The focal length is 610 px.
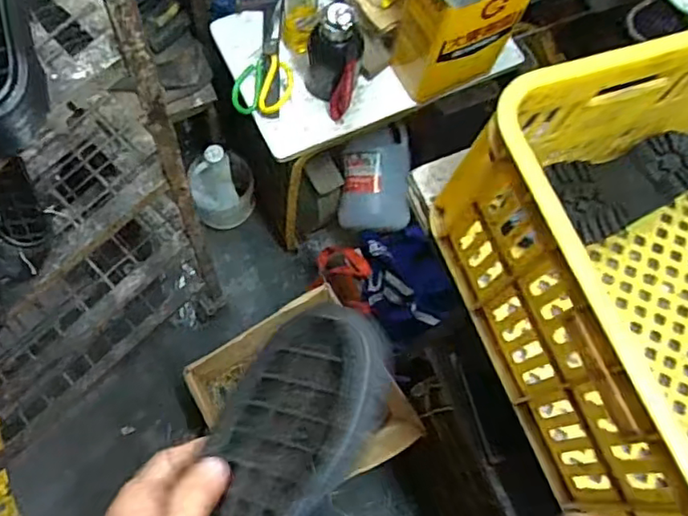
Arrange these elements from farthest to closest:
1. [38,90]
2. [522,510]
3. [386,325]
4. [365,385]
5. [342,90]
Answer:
[386,325]
[342,90]
[522,510]
[38,90]
[365,385]

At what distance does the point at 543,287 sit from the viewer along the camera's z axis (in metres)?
0.59

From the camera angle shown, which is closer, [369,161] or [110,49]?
[110,49]

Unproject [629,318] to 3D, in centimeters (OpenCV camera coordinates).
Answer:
(32.1, 7.0, 74.6)

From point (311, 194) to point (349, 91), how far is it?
1.040ft

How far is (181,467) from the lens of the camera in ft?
1.36

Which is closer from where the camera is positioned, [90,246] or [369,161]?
[90,246]

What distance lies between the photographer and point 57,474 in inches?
49.10

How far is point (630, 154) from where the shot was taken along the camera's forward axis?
2.583 ft

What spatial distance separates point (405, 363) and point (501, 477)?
35.3 cm

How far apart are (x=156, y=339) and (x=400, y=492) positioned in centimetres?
60.9

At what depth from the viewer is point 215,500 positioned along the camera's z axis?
0.40 meters

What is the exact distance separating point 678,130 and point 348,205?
614 mm

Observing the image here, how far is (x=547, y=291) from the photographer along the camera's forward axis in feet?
1.92

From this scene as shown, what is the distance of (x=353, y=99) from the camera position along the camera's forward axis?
101.4cm

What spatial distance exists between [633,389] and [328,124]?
0.66m

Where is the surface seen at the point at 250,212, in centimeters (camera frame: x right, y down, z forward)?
(-22.5, -10.8, 141.1)

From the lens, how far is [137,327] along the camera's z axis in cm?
114.6

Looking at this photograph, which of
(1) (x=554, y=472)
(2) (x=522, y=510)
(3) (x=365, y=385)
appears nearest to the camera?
(3) (x=365, y=385)

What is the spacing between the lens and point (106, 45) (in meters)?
0.49

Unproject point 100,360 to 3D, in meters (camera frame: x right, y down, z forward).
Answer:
(-0.466, 0.195, 1.110)

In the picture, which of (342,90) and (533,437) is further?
(342,90)

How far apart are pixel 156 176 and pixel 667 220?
62.7 centimetres
